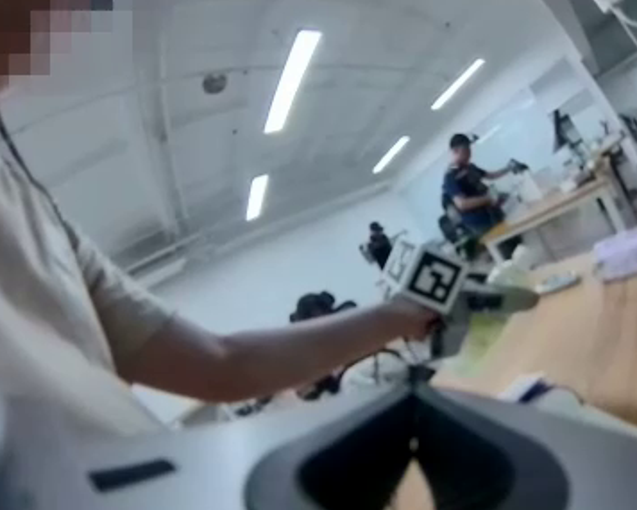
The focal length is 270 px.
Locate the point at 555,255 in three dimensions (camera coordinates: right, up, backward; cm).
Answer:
(252.9, -0.4, -215.7)

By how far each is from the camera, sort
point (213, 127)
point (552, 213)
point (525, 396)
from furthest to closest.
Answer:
point (213, 127) > point (552, 213) > point (525, 396)

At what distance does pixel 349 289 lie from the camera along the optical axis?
17.839 ft

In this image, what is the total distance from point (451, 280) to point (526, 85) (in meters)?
5.500

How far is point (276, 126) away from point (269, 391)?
2893 millimetres

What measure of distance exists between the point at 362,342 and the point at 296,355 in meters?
0.082

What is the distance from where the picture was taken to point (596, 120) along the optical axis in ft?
8.640

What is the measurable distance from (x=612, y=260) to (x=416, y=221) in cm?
632.2

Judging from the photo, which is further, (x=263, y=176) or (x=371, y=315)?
(x=263, y=176)

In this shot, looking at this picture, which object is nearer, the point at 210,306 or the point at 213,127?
the point at 213,127

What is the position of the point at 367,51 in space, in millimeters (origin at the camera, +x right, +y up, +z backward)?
(515, 2936, -3314)

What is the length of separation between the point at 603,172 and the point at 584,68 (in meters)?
3.729

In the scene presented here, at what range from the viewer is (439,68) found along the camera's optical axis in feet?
13.761

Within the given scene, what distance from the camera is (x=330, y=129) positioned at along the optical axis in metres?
4.915

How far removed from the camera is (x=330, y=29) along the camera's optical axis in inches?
108.18

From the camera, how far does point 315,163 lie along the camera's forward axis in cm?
588.1

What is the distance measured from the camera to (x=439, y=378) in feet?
1.748

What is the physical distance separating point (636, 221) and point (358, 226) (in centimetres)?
508.3

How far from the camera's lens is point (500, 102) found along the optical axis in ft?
12.631

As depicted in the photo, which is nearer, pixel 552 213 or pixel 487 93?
pixel 552 213

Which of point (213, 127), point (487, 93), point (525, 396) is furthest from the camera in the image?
point (487, 93)

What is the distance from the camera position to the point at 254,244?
5464 millimetres

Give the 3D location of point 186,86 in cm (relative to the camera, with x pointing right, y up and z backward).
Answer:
(-150.9, 174.0, -268.3)
